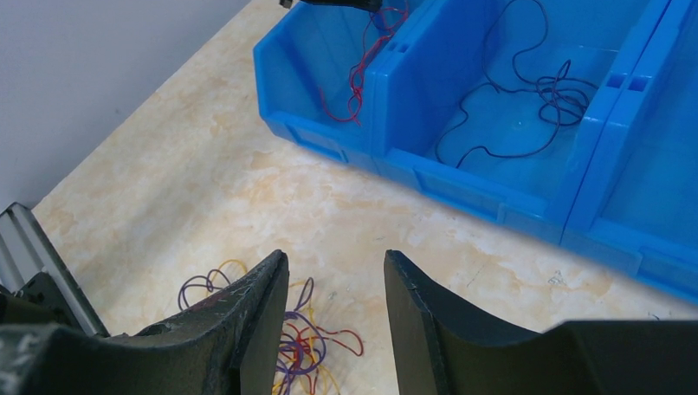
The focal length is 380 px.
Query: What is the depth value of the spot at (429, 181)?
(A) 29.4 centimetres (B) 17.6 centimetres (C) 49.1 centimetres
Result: (A)
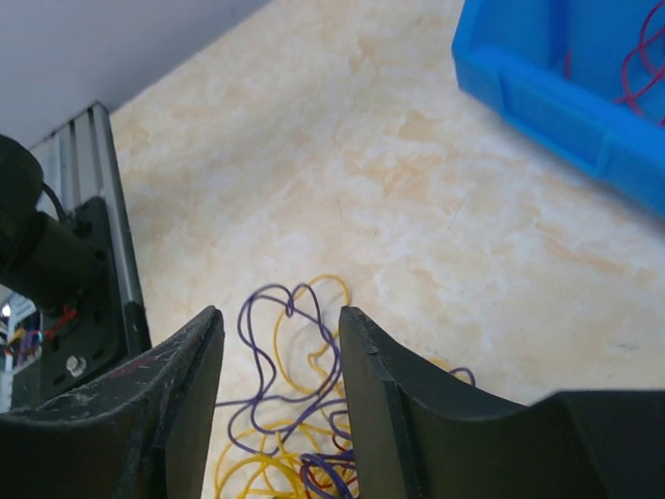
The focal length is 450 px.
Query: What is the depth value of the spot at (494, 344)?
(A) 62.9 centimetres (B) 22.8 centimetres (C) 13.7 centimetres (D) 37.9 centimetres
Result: (B)
